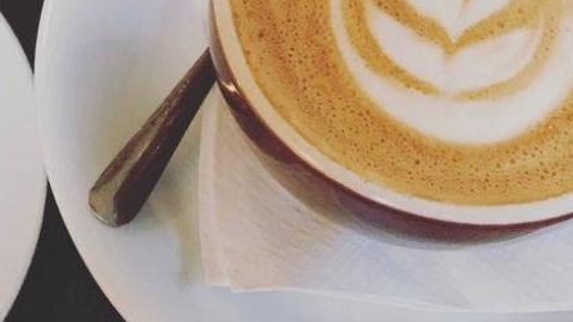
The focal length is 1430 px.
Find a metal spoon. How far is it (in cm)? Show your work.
Location: (150, 149)
Edges: (100, 220), (209, 51)
Size in pixels = sqrt((209 - 100)**2 + (220 - 51)**2) = 201 px
Real size ~ 4.4 cm
Depth = focal length * real size / size in pixels = 1430 * 4.4 / 201 = 31.3 cm
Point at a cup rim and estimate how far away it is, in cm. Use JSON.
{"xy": [418, 203], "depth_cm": 28.6}
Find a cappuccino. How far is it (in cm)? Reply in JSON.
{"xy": [462, 1], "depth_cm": 30.4}
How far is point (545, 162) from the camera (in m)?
0.292
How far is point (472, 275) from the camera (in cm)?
32.2
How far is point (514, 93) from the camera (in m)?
0.297
